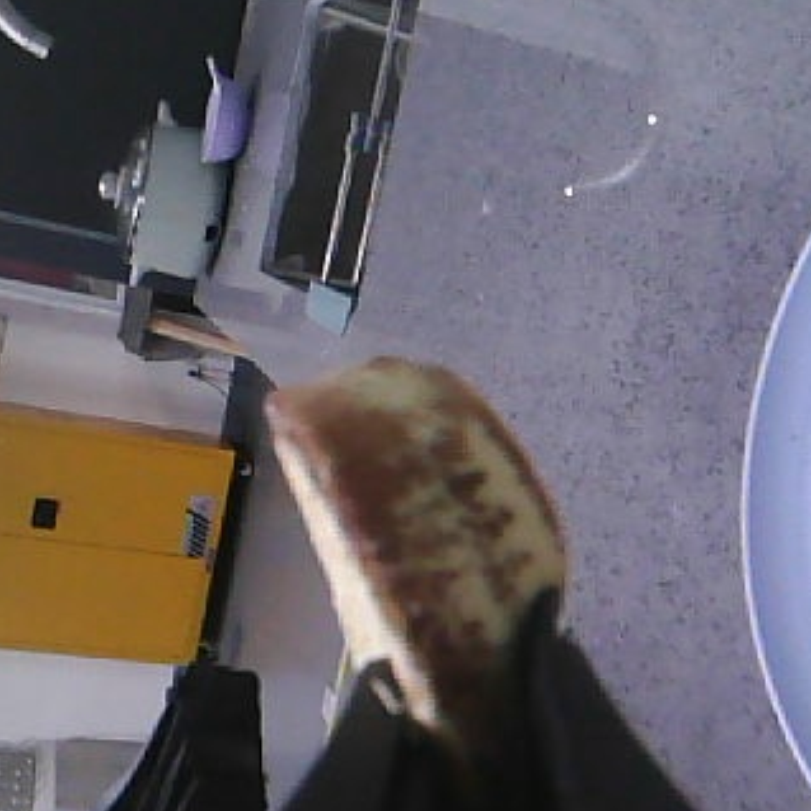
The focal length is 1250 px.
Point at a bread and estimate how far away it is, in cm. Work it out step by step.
Position in the image: (430, 524)
Opposite edges: (331, 587), (551, 506)
Apparent size = √((551 − 331)² + (587 − 506)²) = 234 px
Real size ≈ 2.2 cm
Distance = focal length × real size ÷ apparent size = 1250 × 2.2 ÷ 234 = 11.8 cm
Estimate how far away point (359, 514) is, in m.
0.110
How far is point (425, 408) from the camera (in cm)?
11.9
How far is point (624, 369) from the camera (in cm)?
56.5
